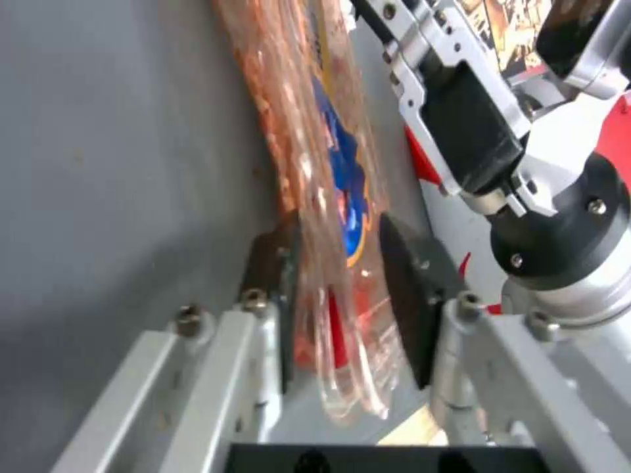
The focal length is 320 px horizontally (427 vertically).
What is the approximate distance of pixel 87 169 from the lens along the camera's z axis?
98 mm

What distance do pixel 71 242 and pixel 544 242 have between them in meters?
0.218

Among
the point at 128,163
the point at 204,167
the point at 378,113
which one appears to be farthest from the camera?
the point at 378,113

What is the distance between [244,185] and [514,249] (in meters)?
0.161

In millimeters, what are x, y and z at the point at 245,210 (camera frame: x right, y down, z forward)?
(-34, -10, 156)

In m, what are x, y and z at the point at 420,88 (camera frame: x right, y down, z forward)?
(0.050, -0.053, 0.152)

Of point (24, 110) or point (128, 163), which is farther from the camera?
point (128, 163)

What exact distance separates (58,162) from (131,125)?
0.028 m

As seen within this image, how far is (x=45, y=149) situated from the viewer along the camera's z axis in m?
0.090

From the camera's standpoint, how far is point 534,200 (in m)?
0.156

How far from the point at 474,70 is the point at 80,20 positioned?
0.506ft

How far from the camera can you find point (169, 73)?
0.444 ft

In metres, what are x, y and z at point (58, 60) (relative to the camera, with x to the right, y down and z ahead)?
(-0.080, -0.041, 0.099)

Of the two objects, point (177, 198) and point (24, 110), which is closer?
point (24, 110)

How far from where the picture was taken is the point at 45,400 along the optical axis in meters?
0.078

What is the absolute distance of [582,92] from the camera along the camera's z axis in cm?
14.3

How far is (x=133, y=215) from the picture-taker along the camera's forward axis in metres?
0.107

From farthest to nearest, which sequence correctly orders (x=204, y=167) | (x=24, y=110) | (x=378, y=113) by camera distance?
(x=378, y=113)
(x=204, y=167)
(x=24, y=110)

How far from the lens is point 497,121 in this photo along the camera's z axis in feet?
0.465

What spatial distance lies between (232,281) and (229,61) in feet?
0.305

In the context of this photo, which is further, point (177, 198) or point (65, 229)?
point (177, 198)

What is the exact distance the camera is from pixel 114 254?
0.326ft
